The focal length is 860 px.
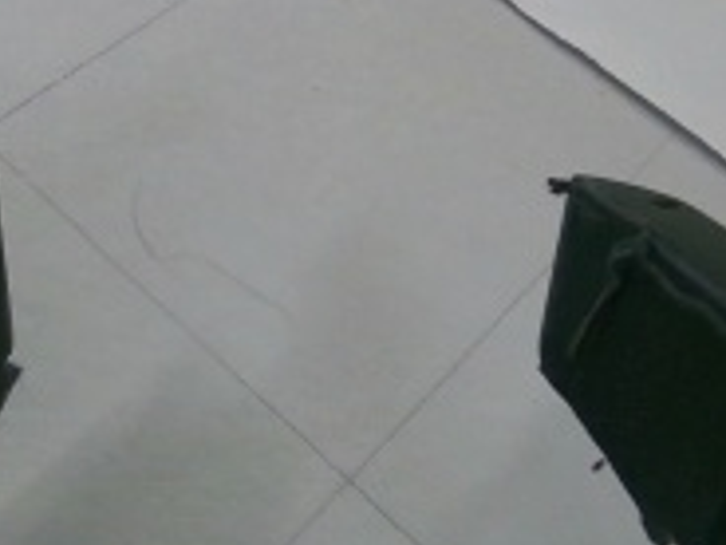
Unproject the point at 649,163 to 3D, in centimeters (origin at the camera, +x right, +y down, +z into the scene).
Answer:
(5.4, -2.1, 17.8)

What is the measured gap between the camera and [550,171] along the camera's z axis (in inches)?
6.81

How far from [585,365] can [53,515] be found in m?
0.08

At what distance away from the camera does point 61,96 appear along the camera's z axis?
15.9 cm

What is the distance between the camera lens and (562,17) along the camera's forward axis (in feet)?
0.64

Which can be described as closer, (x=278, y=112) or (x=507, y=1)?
(x=278, y=112)

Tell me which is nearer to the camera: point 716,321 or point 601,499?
point 716,321

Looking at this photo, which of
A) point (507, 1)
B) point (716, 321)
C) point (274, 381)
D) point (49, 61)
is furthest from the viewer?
point (507, 1)

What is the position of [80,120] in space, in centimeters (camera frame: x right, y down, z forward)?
(-5.3, -2.9, 15.7)

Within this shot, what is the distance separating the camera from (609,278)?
3.93 inches

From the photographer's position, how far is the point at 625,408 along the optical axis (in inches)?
3.88

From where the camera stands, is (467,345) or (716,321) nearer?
(716,321)

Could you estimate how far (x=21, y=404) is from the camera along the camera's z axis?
12.6cm

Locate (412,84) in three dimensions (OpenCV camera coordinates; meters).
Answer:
(0.009, -0.037, 0.178)

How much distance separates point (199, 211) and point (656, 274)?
85 millimetres

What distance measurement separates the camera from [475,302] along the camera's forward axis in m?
0.15

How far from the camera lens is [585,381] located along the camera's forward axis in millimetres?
106

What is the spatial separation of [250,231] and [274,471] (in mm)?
44

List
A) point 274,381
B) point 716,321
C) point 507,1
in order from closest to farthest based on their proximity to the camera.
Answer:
1. point 716,321
2. point 274,381
3. point 507,1

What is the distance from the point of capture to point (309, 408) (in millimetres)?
137

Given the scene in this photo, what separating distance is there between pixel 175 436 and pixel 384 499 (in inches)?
1.32

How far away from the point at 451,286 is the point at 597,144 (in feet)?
0.15

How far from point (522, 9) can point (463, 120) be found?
3.5 cm
